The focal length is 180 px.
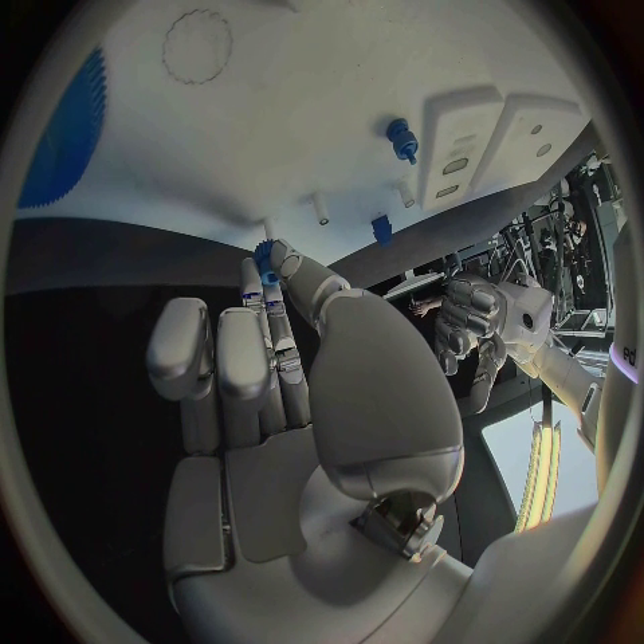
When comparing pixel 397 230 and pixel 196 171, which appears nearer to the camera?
pixel 196 171

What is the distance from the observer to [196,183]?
0.073 m

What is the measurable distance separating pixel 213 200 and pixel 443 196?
200 millimetres

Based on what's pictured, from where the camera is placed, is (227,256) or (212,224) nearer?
(212,224)

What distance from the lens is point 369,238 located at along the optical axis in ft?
0.730

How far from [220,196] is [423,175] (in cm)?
15.1

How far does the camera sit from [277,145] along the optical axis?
0.240 feet

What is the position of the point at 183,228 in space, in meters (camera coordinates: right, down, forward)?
(-0.090, -0.050, 0.097)

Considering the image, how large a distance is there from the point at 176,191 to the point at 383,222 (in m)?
0.180

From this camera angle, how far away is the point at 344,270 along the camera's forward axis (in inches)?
13.49

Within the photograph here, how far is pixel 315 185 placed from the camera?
4.36 inches

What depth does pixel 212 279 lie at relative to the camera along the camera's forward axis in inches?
7.81

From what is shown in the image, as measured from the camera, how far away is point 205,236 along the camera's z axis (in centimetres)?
11.6

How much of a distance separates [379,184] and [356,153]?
42 millimetres

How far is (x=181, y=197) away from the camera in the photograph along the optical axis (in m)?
0.076

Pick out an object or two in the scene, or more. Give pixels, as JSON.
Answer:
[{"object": "big blue ridged disc", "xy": [59, 128]}]

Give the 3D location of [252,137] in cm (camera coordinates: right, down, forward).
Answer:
(-2.9, -6.8, 6.4)

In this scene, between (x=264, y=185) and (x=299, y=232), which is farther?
(x=299, y=232)
